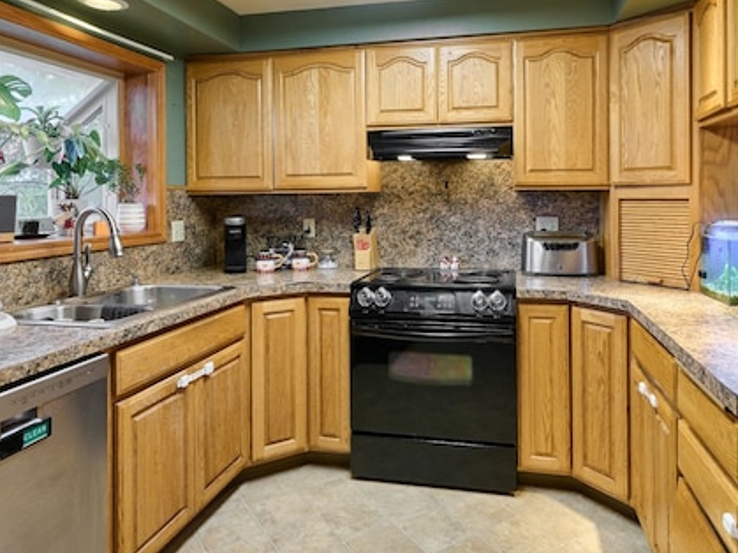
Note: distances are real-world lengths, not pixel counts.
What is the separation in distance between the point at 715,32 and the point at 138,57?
2483 millimetres

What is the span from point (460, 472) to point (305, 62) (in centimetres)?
217

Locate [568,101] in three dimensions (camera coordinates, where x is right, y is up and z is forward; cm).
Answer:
(95, 84, 280)

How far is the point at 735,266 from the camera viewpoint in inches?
82.1

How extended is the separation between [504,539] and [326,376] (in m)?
1.04

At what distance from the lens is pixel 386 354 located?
272cm

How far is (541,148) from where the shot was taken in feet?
9.33

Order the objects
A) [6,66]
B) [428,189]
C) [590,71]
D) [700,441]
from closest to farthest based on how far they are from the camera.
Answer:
[700,441] → [6,66] → [590,71] → [428,189]

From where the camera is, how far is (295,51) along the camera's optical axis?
3.06 meters

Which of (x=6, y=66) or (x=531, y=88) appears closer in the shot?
(x=6, y=66)

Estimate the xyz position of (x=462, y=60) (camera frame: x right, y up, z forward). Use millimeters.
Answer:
(463, 1075, 2889)

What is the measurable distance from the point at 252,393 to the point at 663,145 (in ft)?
7.00

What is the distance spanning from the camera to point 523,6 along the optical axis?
110 inches

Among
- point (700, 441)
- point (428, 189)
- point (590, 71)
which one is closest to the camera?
point (700, 441)

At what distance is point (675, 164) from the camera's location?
251 cm

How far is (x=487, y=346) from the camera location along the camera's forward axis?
2609mm

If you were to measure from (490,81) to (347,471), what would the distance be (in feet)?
6.64

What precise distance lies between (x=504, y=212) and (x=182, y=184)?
1.77m

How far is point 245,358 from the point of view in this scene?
268cm

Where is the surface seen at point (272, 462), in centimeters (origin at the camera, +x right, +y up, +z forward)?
(-47, -89, 287)

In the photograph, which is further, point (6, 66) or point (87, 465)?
point (6, 66)

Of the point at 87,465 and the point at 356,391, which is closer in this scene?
the point at 87,465

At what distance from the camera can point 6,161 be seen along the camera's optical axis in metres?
2.30
